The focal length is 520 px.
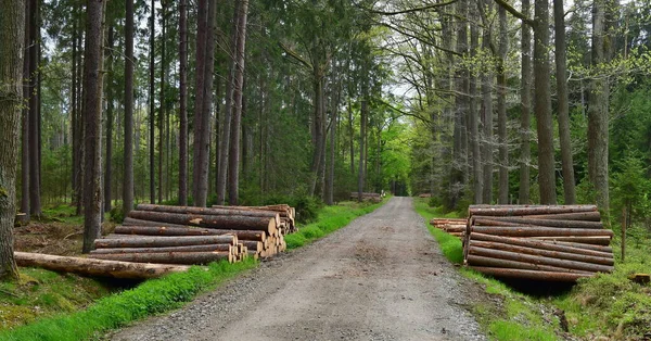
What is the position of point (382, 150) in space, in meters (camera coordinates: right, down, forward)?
(7.67, -2.70, 70.31)

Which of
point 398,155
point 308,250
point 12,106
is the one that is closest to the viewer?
point 12,106

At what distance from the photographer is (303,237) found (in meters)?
17.3

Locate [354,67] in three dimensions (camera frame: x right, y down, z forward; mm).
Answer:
(2006, -7154, 36438)

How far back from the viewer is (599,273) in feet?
35.4

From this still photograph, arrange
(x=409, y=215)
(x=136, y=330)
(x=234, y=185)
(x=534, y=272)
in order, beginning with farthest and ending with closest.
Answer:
(x=409, y=215) → (x=234, y=185) → (x=534, y=272) → (x=136, y=330)

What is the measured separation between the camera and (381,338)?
631 cm

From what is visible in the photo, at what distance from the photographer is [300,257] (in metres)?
13.1

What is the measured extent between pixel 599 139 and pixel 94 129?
15728mm

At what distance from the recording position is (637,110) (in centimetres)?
3269

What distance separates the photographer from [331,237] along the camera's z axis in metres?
18.5

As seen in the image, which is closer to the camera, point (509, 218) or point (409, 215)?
point (509, 218)

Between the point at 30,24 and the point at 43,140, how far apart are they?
34023 mm

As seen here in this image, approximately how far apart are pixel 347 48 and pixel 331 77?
15.0ft

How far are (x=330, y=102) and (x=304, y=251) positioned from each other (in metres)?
27.4

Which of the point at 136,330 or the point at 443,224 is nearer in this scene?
the point at 136,330

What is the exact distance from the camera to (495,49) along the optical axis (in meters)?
20.3

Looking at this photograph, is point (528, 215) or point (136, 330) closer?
point (136, 330)

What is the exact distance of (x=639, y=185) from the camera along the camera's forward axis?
1884 cm

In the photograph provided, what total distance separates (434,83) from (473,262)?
26.1 m

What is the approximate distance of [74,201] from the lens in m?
29.1

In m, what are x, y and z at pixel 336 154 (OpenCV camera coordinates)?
(1.21, -1.66, 55.25)

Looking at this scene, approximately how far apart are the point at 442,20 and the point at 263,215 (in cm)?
1643
